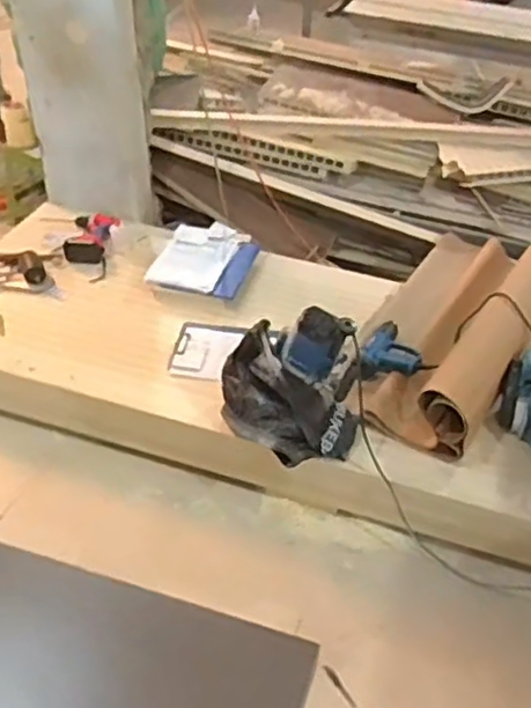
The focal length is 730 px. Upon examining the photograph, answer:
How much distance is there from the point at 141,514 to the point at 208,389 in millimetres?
370

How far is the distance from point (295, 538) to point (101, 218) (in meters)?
1.37

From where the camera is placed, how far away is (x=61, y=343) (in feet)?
7.08

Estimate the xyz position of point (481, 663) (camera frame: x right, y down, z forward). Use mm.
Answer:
(548, 783, 1793)

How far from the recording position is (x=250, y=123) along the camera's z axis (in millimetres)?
2749

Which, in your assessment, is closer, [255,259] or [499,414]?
[499,414]

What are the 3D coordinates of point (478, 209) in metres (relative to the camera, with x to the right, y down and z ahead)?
(0.784, -0.528, 2.677)

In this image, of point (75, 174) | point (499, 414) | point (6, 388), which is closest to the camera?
point (499, 414)

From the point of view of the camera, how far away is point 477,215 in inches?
105.77

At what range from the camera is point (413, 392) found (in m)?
1.94

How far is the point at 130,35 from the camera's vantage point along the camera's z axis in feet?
7.82

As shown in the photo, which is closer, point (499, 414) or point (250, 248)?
point (499, 414)

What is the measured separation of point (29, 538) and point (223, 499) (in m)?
0.50

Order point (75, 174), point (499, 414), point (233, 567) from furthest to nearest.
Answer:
point (75, 174), point (499, 414), point (233, 567)

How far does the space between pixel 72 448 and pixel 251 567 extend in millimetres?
738

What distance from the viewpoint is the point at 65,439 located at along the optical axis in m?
2.17

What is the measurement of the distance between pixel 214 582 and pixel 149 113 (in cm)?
171.6

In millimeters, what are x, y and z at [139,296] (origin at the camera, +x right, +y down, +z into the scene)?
(-392, -177, 2321)

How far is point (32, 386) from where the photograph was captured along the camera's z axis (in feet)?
6.87

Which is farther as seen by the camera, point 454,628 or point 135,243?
point 135,243

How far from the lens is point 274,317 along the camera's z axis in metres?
2.25

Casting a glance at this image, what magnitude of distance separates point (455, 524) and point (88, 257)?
1.46 m

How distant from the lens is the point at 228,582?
168.8 cm
